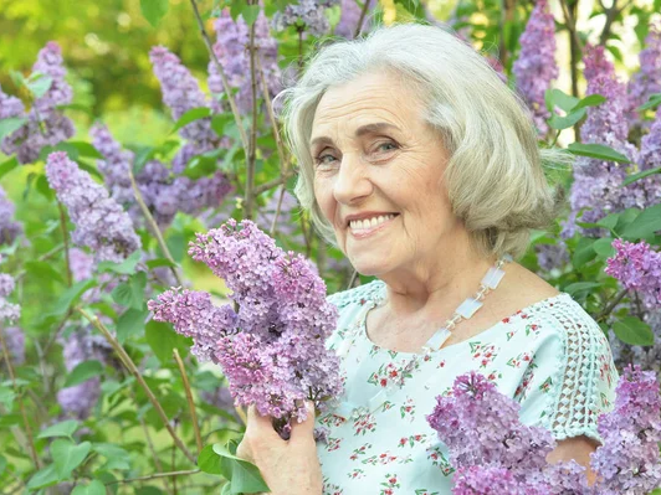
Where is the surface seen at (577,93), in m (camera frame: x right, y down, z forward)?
(0.92, -0.57, 3.71)

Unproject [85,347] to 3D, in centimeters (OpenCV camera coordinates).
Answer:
(-90, 37, 368)

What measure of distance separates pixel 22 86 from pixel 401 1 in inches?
49.8

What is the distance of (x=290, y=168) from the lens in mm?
3158

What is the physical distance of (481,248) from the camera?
2.28 meters

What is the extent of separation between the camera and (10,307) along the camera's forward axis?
2903mm

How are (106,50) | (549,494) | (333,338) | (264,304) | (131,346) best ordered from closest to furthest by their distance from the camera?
(549,494), (264,304), (333,338), (131,346), (106,50)

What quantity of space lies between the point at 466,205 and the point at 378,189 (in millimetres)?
205

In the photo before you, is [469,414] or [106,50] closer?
[469,414]

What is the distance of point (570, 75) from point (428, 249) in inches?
72.8

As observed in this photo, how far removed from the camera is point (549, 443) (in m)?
1.47

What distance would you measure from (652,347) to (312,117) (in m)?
1.00

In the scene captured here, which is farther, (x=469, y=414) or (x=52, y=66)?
(x=52, y=66)

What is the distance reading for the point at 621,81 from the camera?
3.18 meters

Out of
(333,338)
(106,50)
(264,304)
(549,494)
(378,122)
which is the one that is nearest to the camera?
(549,494)

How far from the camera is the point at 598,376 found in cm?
195

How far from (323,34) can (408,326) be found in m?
1.14

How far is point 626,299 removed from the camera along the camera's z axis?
2.58 metres

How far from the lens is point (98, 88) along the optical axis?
68.3 ft

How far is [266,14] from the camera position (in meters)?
3.10

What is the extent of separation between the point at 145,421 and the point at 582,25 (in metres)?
2.39

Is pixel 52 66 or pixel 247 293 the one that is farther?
pixel 52 66

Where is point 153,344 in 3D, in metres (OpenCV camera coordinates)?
(-0.51, 0.28, 2.90)
